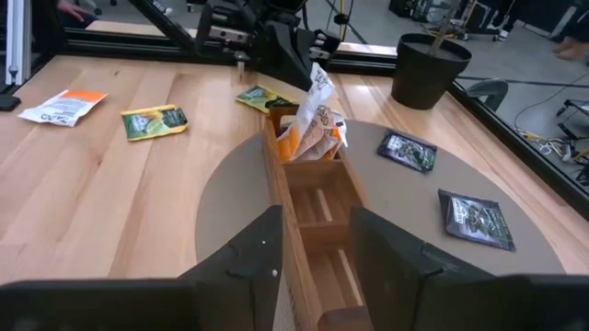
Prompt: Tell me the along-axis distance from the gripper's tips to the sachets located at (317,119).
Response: 20.4 centimeters

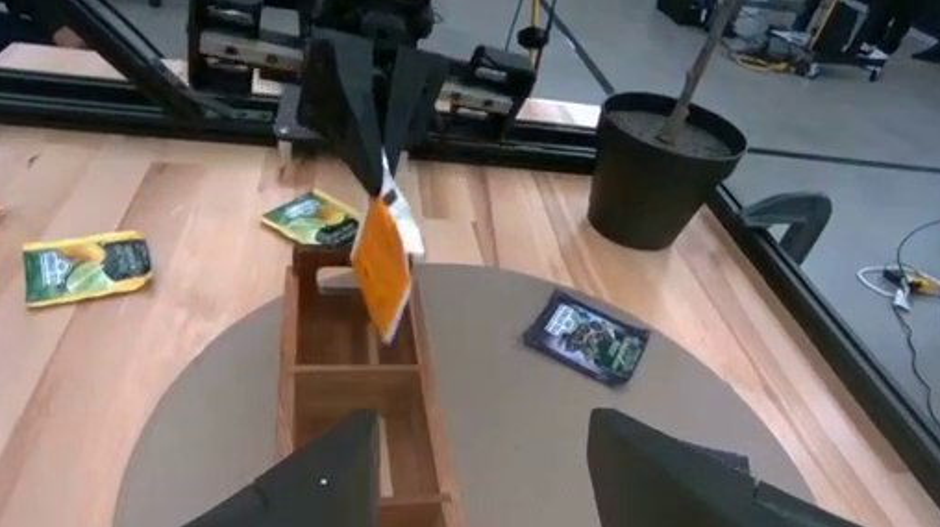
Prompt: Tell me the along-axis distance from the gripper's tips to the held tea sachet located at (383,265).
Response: 18.1 centimeters

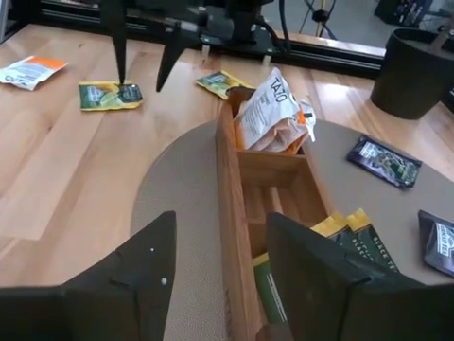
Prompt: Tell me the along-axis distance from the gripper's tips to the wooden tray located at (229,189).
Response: 12.5 centimeters

